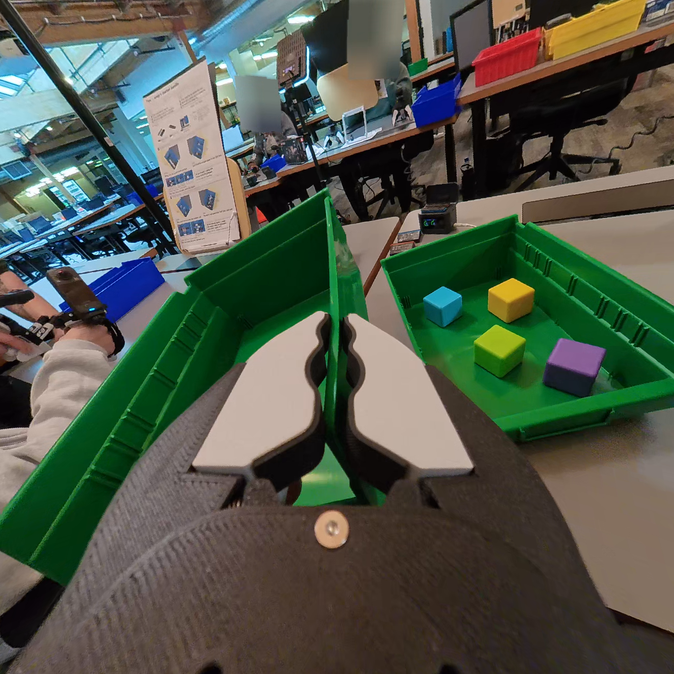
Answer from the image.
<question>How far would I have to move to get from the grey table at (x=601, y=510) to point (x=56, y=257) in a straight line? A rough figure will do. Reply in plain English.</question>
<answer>The distance separating the grey table at (x=601, y=510) and point (x=56, y=257) is roughly 6657 mm.</answer>
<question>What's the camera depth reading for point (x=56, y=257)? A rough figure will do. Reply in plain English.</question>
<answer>Seen from the camera, point (x=56, y=257) lies at a depth of 4614 mm.</answer>
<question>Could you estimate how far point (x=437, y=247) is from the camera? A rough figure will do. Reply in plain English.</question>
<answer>In this image, the depth of point (x=437, y=247) is roughly 446 mm.</answer>
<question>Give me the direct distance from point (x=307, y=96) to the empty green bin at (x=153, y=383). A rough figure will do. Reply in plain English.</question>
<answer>The distance of point (x=307, y=96) from the empty green bin at (x=153, y=383) is about 1973 mm.</answer>
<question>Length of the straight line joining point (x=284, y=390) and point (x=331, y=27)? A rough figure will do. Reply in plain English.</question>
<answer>The Euclidean distance from point (x=284, y=390) to point (x=331, y=27) measures 2089 mm.</answer>
